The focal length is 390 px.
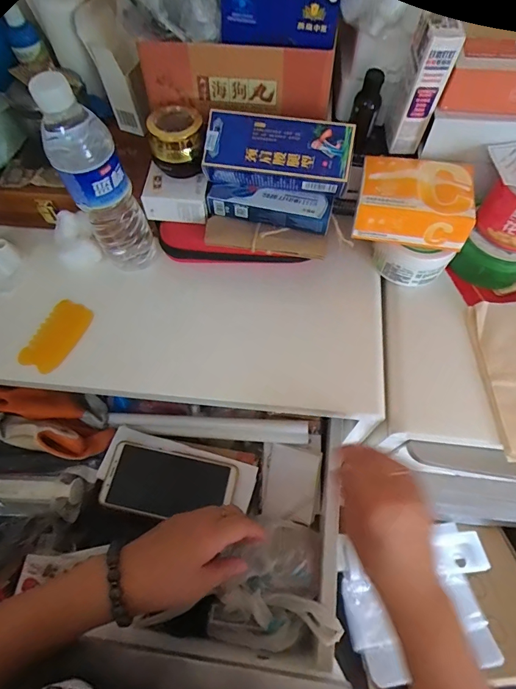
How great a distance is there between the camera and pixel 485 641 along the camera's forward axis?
0.832 m

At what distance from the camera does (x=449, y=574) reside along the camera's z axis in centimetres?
91.4

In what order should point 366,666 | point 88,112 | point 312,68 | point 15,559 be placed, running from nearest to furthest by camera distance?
point 88,112, point 312,68, point 15,559, point 366,666

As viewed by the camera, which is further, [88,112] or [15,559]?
[15,559]

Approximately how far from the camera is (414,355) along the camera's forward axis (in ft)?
1.451

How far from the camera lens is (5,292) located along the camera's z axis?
1.665 feet

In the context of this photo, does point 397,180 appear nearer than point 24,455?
Yes

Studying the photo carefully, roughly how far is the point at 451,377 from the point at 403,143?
0.266 meters

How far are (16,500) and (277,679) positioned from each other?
353mm

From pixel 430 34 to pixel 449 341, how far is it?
29.7cm

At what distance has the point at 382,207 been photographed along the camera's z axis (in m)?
0.395

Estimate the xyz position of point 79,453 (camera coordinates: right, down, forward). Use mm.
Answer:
(-226, 138, 490)

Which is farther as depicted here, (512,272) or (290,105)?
(512,272)

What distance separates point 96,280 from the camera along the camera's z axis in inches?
19.97

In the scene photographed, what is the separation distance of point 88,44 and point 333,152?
29.0cm

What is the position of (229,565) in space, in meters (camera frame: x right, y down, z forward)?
(-0.027, 0.207, 0.364)

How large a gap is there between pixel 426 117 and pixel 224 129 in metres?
0.212

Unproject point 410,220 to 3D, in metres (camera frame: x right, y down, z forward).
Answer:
(0.157, -0.128, 0.399)

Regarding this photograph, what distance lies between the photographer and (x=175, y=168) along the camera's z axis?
42.8cm

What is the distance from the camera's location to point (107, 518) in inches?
20.09

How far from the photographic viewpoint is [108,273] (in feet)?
1.651

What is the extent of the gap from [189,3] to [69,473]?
1.711ft

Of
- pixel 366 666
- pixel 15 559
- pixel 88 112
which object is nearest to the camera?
pixel 88 112
